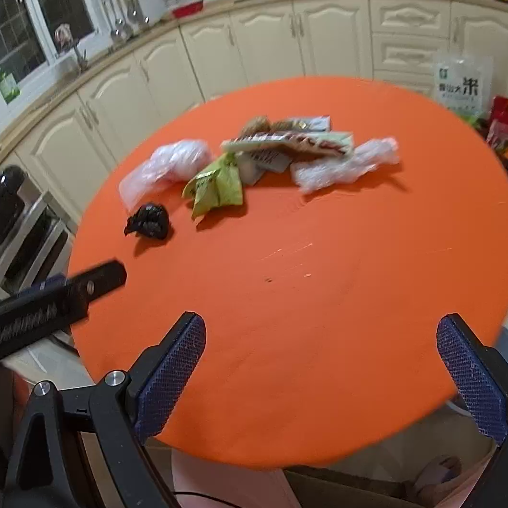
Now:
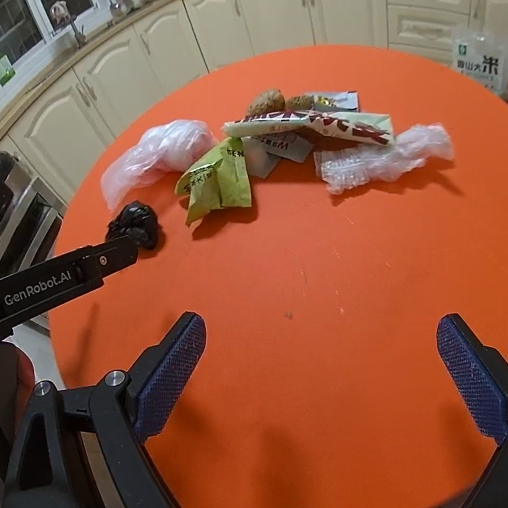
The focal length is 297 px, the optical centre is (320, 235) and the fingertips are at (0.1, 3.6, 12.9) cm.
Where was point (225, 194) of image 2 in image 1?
[222, 195]
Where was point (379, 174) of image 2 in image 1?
[340, 178]
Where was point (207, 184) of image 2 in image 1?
[208, 187]
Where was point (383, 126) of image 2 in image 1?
[346, 141]
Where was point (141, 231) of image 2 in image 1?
[155, 225]
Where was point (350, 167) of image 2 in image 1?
[318, 173]
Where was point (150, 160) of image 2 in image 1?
[162, 170]
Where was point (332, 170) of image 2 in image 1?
[303, 176]
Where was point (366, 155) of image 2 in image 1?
[330, 164]
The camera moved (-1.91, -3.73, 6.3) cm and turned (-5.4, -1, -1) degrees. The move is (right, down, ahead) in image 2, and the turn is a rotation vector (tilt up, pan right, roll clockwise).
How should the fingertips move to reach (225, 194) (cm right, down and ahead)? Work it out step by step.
Match in image 1: (222, 195)
Lens distortion: small
With the camera's turn undone = (222, 195) rotated by (5.4, 1, 1) degrees = (227, 165)
Disparity in y = 165 - 194 = -29 px
Pixels from centre = 165 - 235 = -70 px
Depth = (focal length * move down - pixels from centre * move ahead) / disparity = (297 * (-3.73) - (-70) * 6.3) / (-29) = (-1107.81 - (-441)) / (-29) = -666.81 / (-29) = 23.0 cm
Right of the camera: about -7.7 cm
Down from the camera: about -3.3 cm
Offset = (right, down, depth) - fingertips = (-7.7, -3.3, 23.0) - (0.1, 3.6, 12.9) = (-7.8, -6.9, 10.1) cm
Between the fingers? no
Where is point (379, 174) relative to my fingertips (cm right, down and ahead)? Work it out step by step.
Match in image 1: (340, 178)
Lens distortion: small
With the camera's turn undone = (340, 178) rotated by (5.4, 1, 1) degrees = (347, 149)
Disparity in x = 347 - 379 = -32 px
Pixels from centre = 347 - 320 = 27 px
Depth = (focal length * move right - pixels from centre * move ahead) / disparity = (297 * (-1.91) - 27 * 6.3) / (-32) = (-567.27 - 170.1) / (-32) = -737.37 / (-32) = 23.0 cm
Right of the camera: about 4.7 cm
Down from the camera: about -4.8 cm
Offset = (right, down, depth) - fingertips = (4.7, -4.8, 23.0) - (0.1, 3.6, 12.9) = (4.6, -8.4, 10.1) cm
Between the fingers? no
